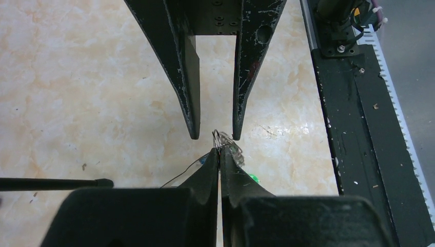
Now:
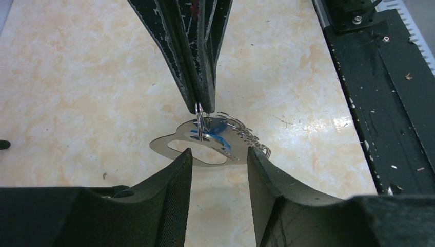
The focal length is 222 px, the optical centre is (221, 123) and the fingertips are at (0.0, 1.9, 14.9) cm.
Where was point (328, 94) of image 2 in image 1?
[309, 112]
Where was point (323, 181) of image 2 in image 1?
[298, 190]
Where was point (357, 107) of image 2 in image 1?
[333, 127]
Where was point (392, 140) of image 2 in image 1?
[357, 159]
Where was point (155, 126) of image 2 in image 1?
[143, 121]
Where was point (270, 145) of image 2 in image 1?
[255, 153]
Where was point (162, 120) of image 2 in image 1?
[151, 116]
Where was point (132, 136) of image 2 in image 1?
[118, 129]
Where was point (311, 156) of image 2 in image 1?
[289, 166]
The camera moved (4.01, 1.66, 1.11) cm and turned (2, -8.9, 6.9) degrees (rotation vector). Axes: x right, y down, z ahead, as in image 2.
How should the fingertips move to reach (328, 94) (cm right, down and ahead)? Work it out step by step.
Match in image 1: (309, 112)
Lens distortion: small
Corrected for the turn = (309, 112) rotated by (-2, 8.9, -6.9) degrees = (350, 106)
Parallax in x = 350 - 328 = 22 px
Pixels from centre = 350 - 221 = 129 px
Depth = (focal length * move right - pixels from centre * move ahead) / parallax = (222 * 4.01 - 129 * 1.11) / 22 = (890.22 - 143.19) / 22 = 747.03 / 22 = 34.0 cm
Right of the camera = (x - centre x) * depth / focal length = (328 - 221) * 34.0 / 222 = 16.4 cm
Down from the camera = (y - centre y) * depth / focal length = (94 - 123) * 34.0 / 222 = -4.4 cm
Offset = (right, down, depth) - fingertips = (16.4, -4.4, 34.0) - (0.0, 1.9, 14.9) = (16.4, -6.3, 19.1) cm
If I closed now, would that point be between the fingertips? no
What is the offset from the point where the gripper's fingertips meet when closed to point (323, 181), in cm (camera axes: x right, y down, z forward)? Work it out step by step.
Match in image 1: (298, 190)
Lens distortion: small
Corrected for the turn = (298, 190) rotated by (-2, 8.9, -6.9) degrees = (349, 191)
Parallax in x = 349 - 323 = 26 px
Pixels from centre = 349 - 221 = 128 px
Depth = (focal length * move right - pixels from centre * move ahead) / parallax = (222 * 4.01 - 128 * 1.11) / 26 = (890.22 - 142.08) / 26 = 748.14 / 26 = 28.8 cm
Right of the camera ≈ 13.4 cm
Down from the camera ≈ 7.6 cm
Offset = (right, down, depth) - fingertips = (13.4, 7.6, 28.8) - (0.0, 1.9, 14.9) = (13.4, 5.7, 13.9) cm
If I closed now, would that point be between the fingertips? no
